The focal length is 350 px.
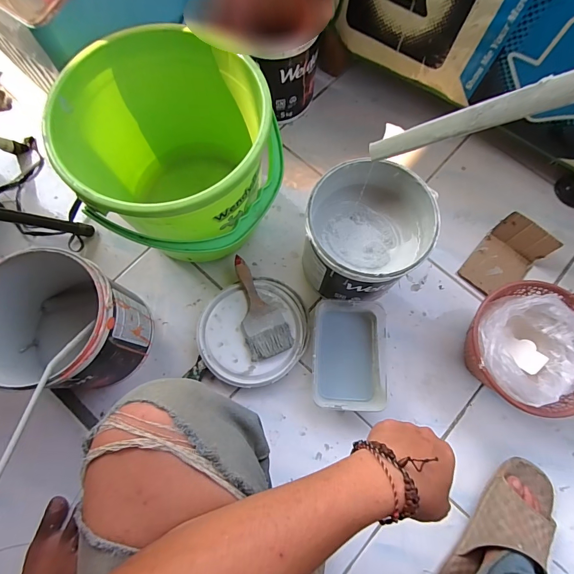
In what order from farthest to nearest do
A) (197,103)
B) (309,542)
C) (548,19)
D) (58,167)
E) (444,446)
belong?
(197,103), (548,19), (58,167), (444,446), (309,542)

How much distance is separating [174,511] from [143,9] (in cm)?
73.1

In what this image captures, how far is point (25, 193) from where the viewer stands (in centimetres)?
70.6

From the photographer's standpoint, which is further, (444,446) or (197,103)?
(197,103)

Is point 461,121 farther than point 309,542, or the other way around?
point 461,121

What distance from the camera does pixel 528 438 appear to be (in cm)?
56.5

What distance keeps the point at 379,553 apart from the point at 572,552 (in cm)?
29.1

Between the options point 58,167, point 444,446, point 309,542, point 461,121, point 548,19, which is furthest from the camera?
point 548,19

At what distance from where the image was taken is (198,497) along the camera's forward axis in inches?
10.43

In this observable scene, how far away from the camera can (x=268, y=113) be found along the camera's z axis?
17.35 inches

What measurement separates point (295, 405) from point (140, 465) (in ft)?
1.132

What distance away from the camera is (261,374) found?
0.561 meters

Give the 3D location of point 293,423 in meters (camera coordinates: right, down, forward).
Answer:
(0.010, 0.221, 0.568)

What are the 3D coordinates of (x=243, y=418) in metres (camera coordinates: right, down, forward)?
(-0.041, 0.122, 0.322)

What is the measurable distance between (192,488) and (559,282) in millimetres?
698

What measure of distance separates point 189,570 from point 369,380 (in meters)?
0.417

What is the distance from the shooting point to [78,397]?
57.1cm

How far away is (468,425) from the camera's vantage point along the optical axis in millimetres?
573

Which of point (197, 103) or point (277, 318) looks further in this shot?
point (197, 103)

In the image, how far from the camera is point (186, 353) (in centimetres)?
60.1

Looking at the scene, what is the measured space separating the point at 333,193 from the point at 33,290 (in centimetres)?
48.3

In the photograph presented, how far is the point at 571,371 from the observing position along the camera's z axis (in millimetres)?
505

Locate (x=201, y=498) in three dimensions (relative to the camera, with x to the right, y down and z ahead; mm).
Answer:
(-65, 161, 265)
